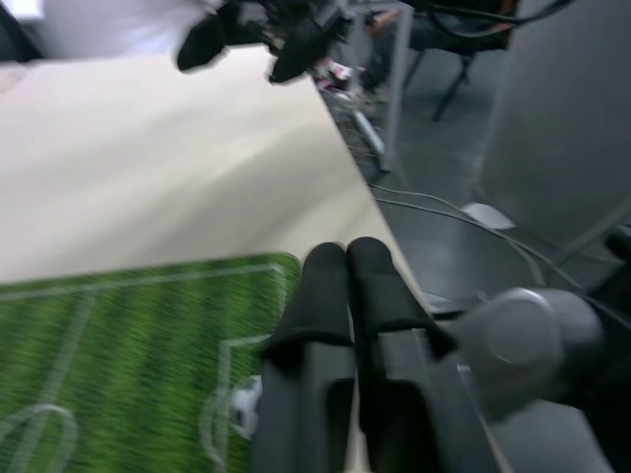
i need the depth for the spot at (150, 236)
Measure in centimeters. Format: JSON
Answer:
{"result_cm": 25.9}
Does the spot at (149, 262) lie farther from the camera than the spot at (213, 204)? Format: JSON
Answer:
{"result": false}
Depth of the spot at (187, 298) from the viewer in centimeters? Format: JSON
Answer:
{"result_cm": 20.9}
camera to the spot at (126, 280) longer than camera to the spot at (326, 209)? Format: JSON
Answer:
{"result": false}
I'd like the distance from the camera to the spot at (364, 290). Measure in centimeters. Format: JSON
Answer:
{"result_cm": 8.1}
